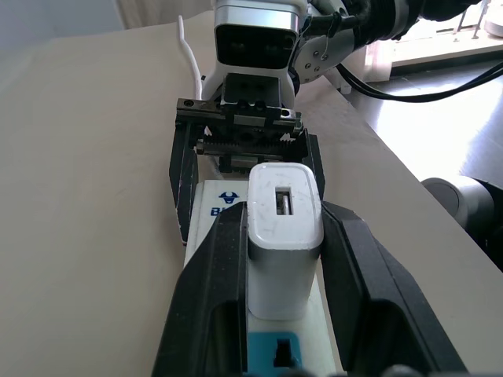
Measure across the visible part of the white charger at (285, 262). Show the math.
Actual size ≈ 5.6 cm
Endpoints: (284, 162), (286, 319)
Size in pixels = √((286 − 284)² + (319 − 162)²) = 157 px
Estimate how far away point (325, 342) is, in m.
0.11
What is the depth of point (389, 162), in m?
0.23
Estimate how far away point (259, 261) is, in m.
0.09
